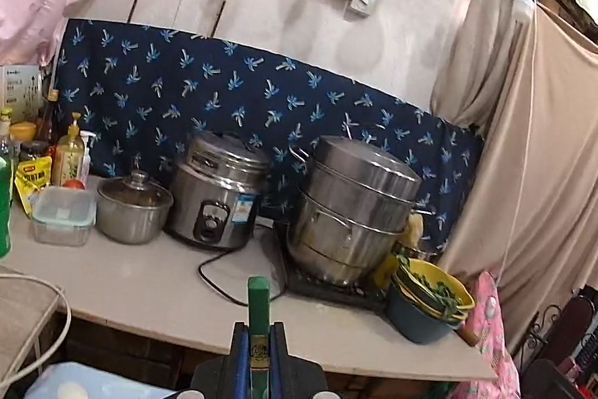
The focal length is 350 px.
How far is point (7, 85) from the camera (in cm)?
67.3
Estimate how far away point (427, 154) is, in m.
1.049
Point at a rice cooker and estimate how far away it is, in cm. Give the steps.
Location: (218, 184)
Edges: (173, 178), (260, 201)
Apparent size = √((260 − 173)² + (201 − 178)²) = 90 px
Real size ≈ 22.2 cm
Depth = focal length × real size / apparent size = 350 × 22.2 / 90 = 86.3 cm
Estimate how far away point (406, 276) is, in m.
0.787
